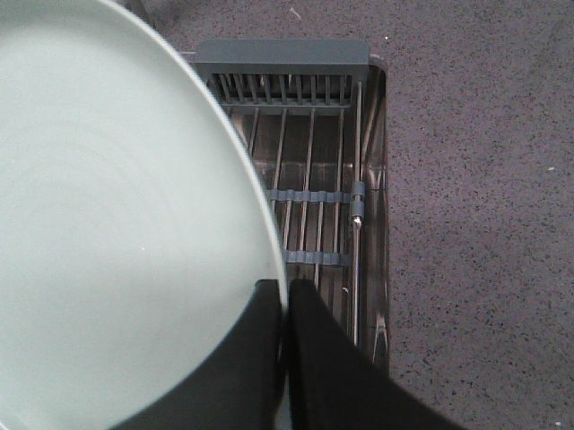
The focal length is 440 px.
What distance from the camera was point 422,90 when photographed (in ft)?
1.467

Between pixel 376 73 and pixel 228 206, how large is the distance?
1.257 ft

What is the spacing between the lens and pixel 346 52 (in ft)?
1.570

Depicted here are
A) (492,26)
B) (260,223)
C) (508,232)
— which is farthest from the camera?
(492,26)

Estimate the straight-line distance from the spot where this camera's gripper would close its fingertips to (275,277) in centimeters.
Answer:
1.8

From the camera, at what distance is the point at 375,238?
0.400 metres

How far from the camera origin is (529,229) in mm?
368

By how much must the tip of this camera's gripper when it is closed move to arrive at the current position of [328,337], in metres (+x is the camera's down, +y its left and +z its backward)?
(-0.004, -0.008, 0.033)

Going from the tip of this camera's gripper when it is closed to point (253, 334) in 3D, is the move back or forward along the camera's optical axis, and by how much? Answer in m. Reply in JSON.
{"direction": "back", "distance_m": 0.034}

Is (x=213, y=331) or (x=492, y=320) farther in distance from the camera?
(x=492, y=320)

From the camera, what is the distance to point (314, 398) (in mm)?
67

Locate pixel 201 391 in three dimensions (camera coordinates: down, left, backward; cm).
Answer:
(2.8, 1.3, -6.7)

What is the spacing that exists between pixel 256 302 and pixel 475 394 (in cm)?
27.8

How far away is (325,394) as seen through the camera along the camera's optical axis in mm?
67

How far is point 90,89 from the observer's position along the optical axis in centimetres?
14.7

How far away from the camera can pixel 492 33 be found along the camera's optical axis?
474 millimetres

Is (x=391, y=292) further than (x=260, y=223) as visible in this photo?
Yes

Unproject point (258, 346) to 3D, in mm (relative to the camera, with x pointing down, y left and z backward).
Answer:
(26, 5, -83)

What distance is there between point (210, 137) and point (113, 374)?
0.091 meters

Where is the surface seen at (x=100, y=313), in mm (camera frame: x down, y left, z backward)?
(38, 66, -157)

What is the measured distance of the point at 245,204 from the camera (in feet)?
0.452

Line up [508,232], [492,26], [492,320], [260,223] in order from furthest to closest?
1. [492,26]
2. [508,232]
3. [492,320]
4. [260,223]

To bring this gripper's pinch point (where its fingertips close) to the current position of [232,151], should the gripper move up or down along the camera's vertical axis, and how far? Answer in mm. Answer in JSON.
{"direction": "up", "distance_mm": 46}

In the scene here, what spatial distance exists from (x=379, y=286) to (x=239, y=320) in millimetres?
297

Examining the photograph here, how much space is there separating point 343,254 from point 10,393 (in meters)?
0.321

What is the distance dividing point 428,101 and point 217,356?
1.354 feet

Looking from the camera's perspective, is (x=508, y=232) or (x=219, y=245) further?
(x=508, y=232)
